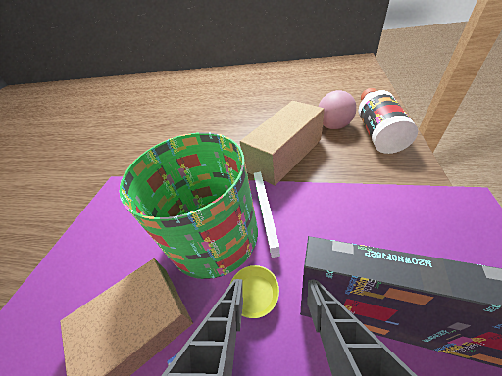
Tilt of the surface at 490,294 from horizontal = 0°
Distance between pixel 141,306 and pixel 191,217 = 11.2 centimetres
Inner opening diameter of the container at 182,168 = 11.6 centimetres
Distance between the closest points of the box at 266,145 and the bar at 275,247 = 0.5 centimetres
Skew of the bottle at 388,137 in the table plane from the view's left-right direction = 86°
